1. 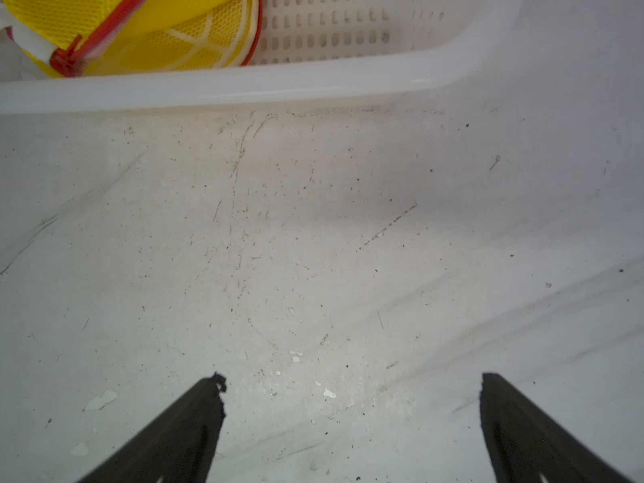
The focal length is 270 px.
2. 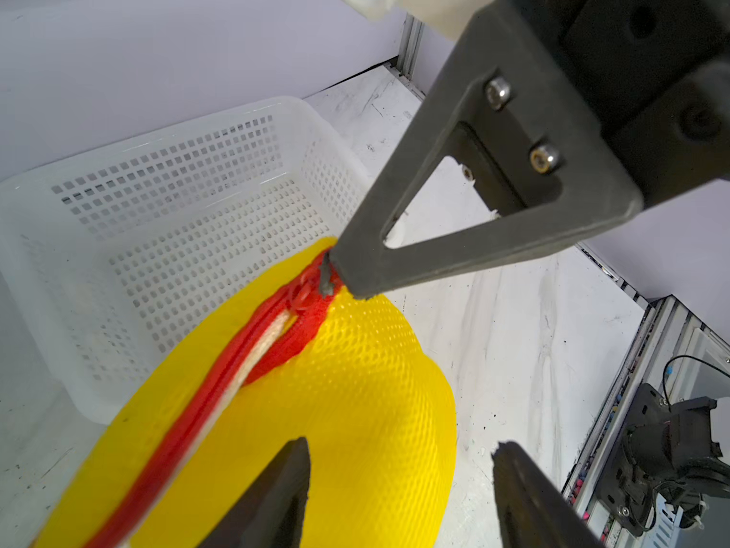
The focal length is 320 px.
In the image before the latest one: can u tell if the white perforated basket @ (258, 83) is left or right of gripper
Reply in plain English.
Left, I think.
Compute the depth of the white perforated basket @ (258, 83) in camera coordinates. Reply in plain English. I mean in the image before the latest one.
The camera is 4.4 in from the white perforated basket @ (258, 83).
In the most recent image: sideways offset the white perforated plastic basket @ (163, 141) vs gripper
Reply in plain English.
Roughly 11.2 in left for the white perforated plastic basket @ (163, 141).
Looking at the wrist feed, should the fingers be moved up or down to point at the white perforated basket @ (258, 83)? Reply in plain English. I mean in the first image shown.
Go up.
